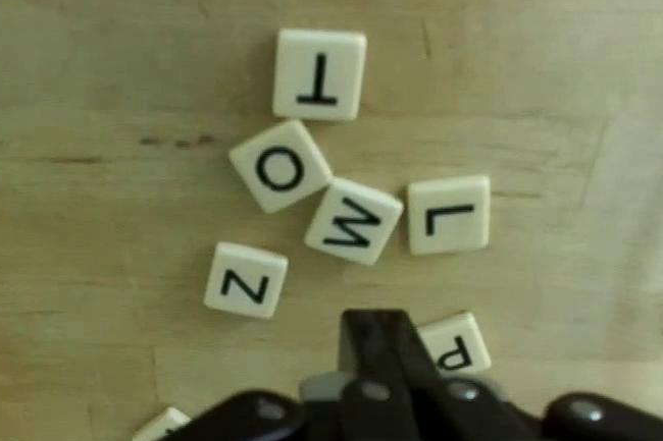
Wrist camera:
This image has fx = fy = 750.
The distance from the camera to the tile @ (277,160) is 17 cm.
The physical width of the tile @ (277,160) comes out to 2 cm.
